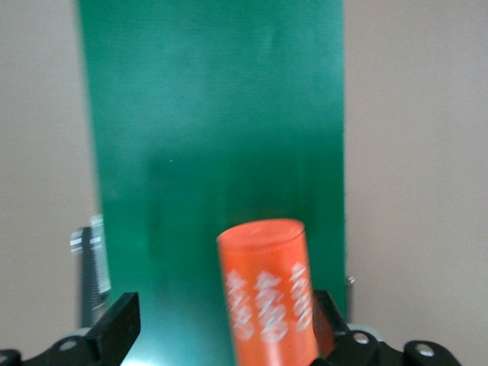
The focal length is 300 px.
How far does the orange cylinder at (267, 290) sit to either side of the jaws? Tell me briefly.
Best guess: 2.1 cm to the right.

Range to the orange cylinder at (267, 290)? Answer in a sentence.
That's 14.9 cm.

